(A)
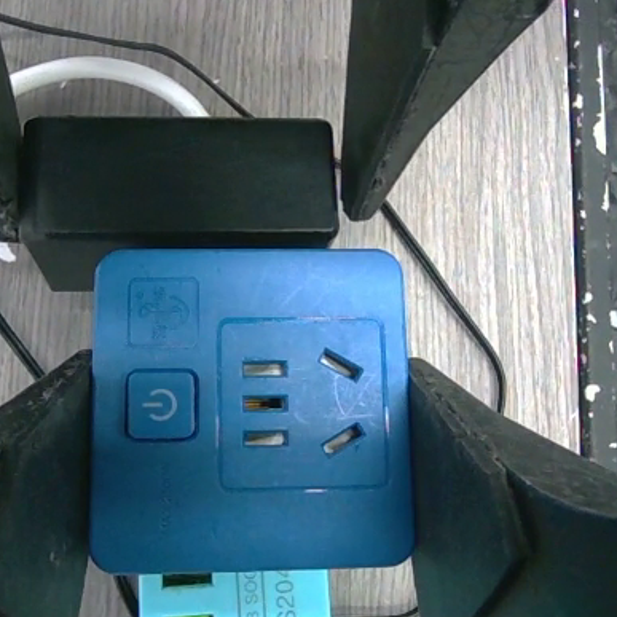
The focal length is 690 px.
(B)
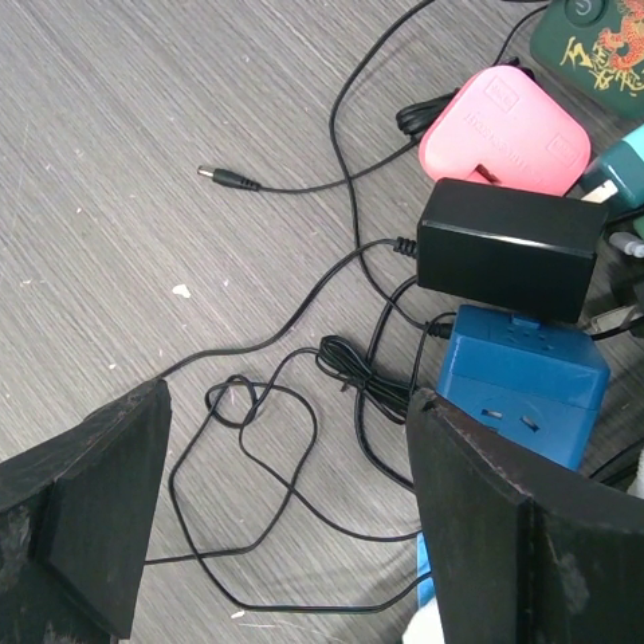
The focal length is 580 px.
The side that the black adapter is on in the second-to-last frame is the left.
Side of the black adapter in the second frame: right.
